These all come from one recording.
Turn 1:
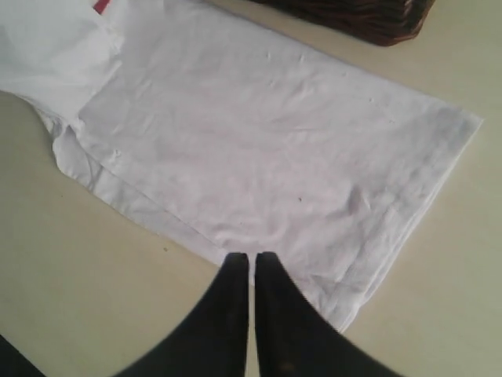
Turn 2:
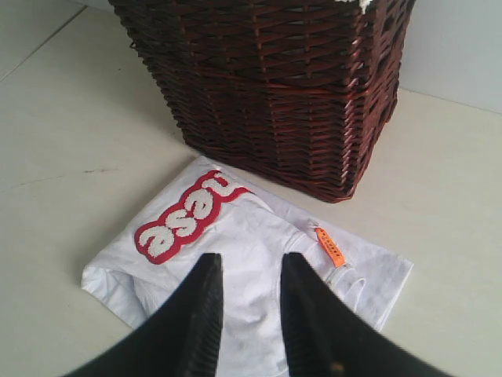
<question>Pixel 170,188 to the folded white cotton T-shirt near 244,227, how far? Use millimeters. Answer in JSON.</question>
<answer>{"value_mm": 130}</answer>
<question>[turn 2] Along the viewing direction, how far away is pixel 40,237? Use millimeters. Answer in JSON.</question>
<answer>{"value_mm": 578}</answer>
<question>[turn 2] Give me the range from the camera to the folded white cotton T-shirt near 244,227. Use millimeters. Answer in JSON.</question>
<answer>{"value_mm": 509}</answer>
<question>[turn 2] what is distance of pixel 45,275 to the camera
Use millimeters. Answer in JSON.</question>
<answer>{"value_mm": 543}</answer>
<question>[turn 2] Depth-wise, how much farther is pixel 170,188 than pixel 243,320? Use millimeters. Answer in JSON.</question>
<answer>{"value_mm": 102}</answer>
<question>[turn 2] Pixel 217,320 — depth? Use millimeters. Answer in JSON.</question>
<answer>{"value_mm": 104}</answer>
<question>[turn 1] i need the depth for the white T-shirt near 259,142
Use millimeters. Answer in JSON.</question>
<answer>{"value_mm": 379}</answer>
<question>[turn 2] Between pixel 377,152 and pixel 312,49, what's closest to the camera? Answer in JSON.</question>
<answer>{"value": "pixel 312,49"}</answer>
